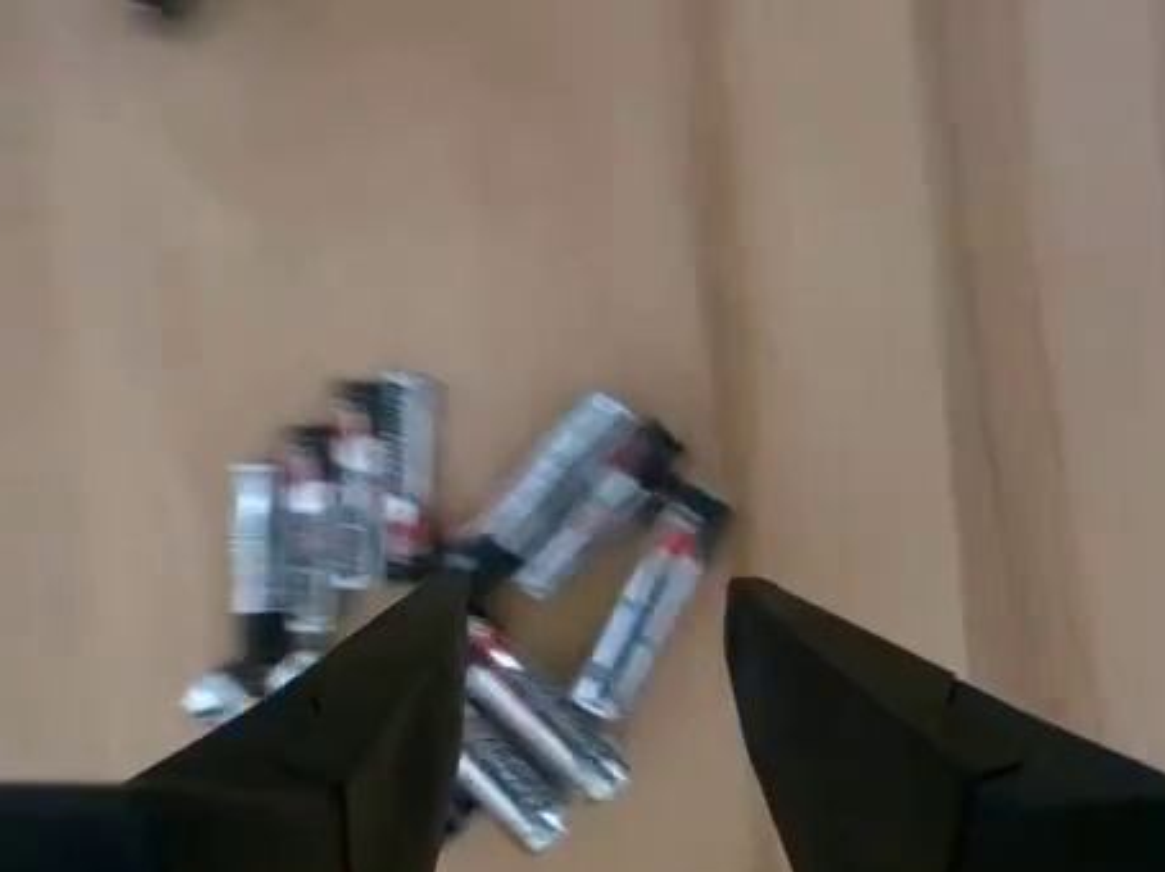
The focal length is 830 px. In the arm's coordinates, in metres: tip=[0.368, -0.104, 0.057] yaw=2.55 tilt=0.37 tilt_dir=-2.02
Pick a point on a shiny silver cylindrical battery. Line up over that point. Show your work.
Shiny silver cylindrical battery: pixel (511, 691)
Where the gripper would land: (605, 567)
Gap right in the picture ≈ -0.019 m
Gap up in the picture ≈ -0.024 m
Picture right, in the arm's axes = (cos(yaw), sin(yaw)) = (cos(2.55), sin(2.55)) = (-0.830, 0.558)
Picture up, in the arm's axes = (-sin(yaw), cos(yaw)) = (-0.558, -0.830)
Move = gap right · picture right + gap up · picture up = -0.019 · (-0.830, 0.558) + (-0.024) · (-0.558, -0.830) = (0.029, 0.009) m
Target = tip + move = (0.368, -0.104) + (0.029, 0.009) = (0.397, -0.095) m
Length of the move = √(0.029² + 0.009²) = 0.030 m
Lined up to begin with (within 0.02 m)? 0.030 ≥ 0.02, so no
